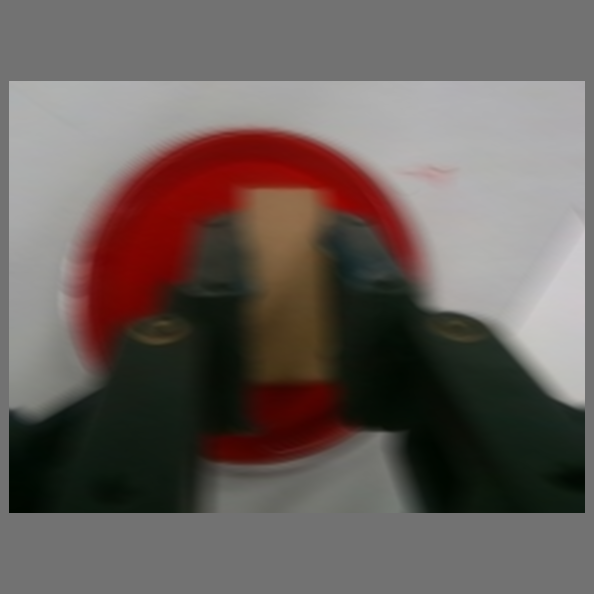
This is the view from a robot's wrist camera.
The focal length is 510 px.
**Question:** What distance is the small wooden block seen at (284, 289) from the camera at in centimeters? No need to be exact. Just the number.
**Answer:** 9

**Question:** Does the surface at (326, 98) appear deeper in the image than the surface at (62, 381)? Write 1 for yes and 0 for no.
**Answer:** 1

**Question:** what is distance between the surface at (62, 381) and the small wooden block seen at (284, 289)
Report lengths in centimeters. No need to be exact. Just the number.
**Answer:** 6

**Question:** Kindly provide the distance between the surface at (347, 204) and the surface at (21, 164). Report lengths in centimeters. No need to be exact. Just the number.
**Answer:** 9

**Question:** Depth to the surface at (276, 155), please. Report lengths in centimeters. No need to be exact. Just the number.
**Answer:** 12

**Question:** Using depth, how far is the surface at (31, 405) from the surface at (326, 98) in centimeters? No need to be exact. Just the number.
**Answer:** 11

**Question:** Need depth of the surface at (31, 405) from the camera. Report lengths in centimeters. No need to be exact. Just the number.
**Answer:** 12

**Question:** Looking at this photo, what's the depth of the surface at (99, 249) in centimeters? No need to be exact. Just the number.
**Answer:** 11

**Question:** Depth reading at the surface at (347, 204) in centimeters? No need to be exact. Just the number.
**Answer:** 12

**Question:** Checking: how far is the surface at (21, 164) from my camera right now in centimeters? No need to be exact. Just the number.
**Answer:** 13

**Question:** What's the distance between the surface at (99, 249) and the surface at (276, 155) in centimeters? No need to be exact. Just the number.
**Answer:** 5

